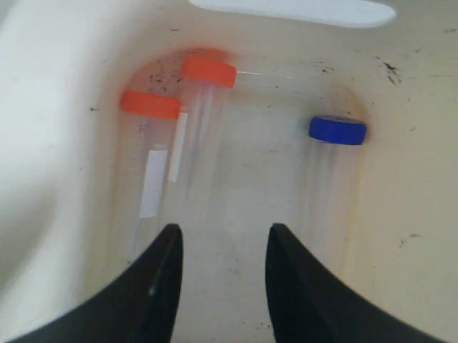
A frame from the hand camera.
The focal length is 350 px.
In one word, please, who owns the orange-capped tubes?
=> Unknown
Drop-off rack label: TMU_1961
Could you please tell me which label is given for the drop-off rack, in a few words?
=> TMU_1961
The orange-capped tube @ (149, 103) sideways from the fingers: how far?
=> left: 4.5 cm
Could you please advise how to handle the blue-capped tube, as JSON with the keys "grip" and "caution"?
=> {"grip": "Hold it gently around the clear body, just below the cap", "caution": "Avoid squeezing hard or twisting the cap"}
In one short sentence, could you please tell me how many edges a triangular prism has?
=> A triangular prism has nine edges.
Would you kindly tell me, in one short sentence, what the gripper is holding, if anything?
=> The gripper's fingers are open and don't appear to be holding anything.
